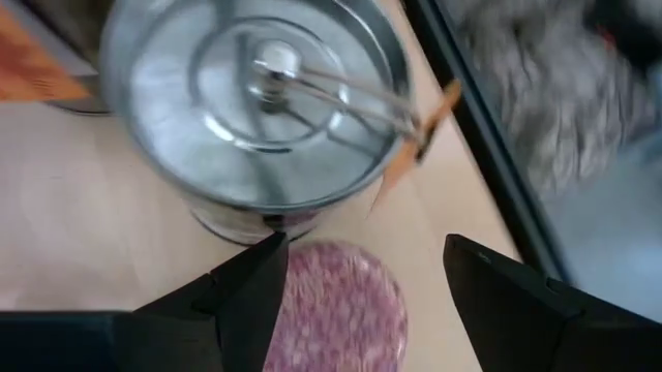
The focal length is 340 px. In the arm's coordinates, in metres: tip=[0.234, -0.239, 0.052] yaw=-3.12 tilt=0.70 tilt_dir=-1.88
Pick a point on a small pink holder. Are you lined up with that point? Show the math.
Small pink holder: at (336, 309)
Spot straight below the gripper: (343, 256)
Error right in the picture ≈ -0.002 m
Error up in the picture ≈ -0.020 m
Picture right, in the arm's axes = (cos(yaw), sin(yaw)) = (cos(-3.12), sin(-3.12)) = (-1.000, -0.022)
Picture up, in the arm's axes = (-sin(yaw), cos(yaw)) = (0.022, -1.000)
Move = error right × picture right + error up × picture up = -0.002 × (-1.000, -0.022) + (-0.020) × (0.022, -1.000) = (0.002, 0.020) m
New position = tip + move = (0.234, -0.239) + (0.002, 0.020) = (0.236, -0.219) m
Distance to move = √(0.002² + 0.020²) = 0.02010 m
Lined up (within 0.02 m)? 0.02010 ≥ 0.02, so no
